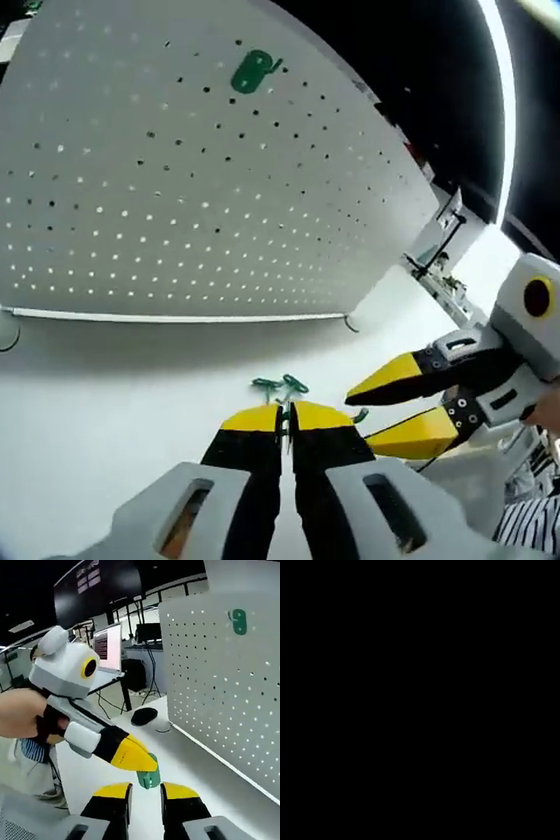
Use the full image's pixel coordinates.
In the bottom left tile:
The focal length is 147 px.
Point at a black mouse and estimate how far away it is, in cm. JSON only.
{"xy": [143, 716], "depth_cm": 52.2}
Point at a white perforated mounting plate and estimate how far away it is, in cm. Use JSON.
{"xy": [260, 682], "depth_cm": 18.0}
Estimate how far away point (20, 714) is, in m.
0.12
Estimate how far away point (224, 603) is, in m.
0.16
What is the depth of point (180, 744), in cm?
40.3
